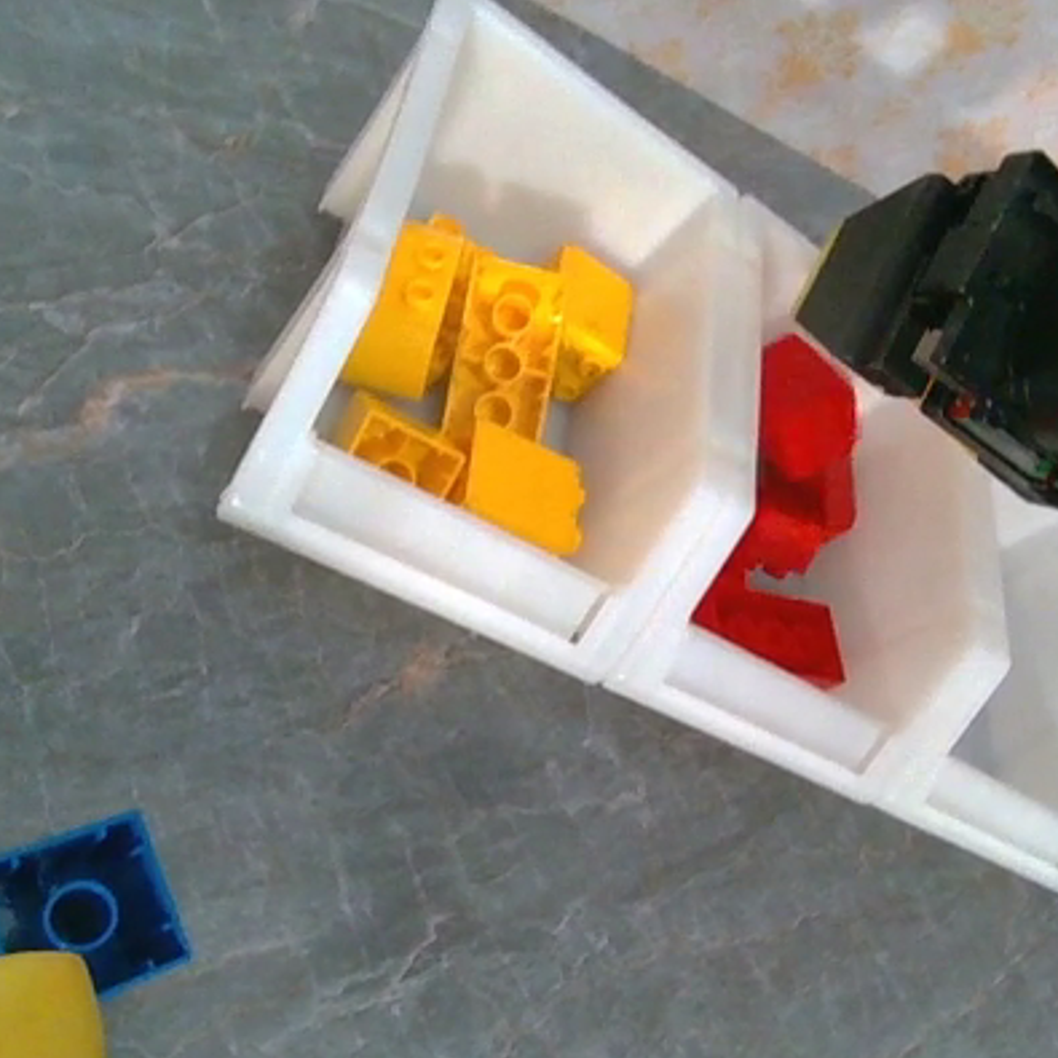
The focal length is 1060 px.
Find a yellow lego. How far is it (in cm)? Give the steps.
Location: (526, 488)
Endpoints: (468, 463), (576, 512)
Size in the image = sqrt((576 - 468)**2 + (512 - 463)**2) = 119 px
Physical size ~ 3.7 cm
Depth = focal length * physical size / size in the image = 1060 * 3.7 / 119 = 33.0 cm
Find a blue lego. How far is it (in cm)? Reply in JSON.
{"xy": [84, 890], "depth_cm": 20.0}
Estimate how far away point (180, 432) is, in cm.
29.4
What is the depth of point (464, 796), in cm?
30.5
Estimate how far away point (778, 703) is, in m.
0.339
